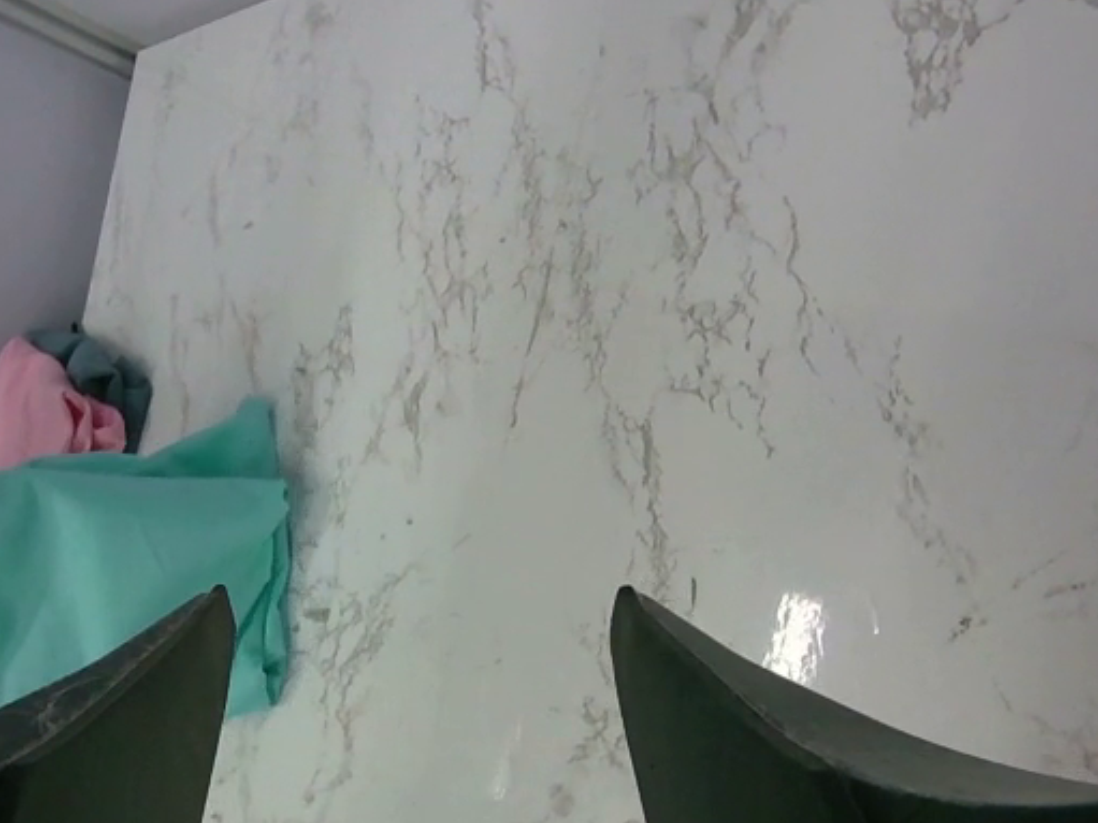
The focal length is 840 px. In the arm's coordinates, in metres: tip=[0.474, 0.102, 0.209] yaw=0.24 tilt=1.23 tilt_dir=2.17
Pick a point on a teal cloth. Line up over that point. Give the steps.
Teal cloth: pixel (59, 555)
Spot straight below the gripper: (831, 642)
Gap right in the picture: about -0.369 m
Gap up in the picture: about 0.060 m
Picture right, in the arm's axes = (cos(yaw), sin(yaw)) = (cos(0.24), sin(0.24)) = (0.971, 0.238)
Picture up, in the arm's axes = (-sin(yaw), cos(yaw)) = (-0.238, 0.971)
Move = gap right * picture right + gap up * picture up = -0.369 * (0.971, 0.238) + 0.060 * (-0.238, 0.971) = (-0.373, -0.030) m
Target = tip + move = (0.474, 0.102) + (-0.373, -0.030) = (0.101, 0.072) m
Length of the move = sqrt((-0.373)^2 + (-0.030)^2) = 0.374 m
Lined up already (within 0.02 m)? 0.374 >= 0.02, so no
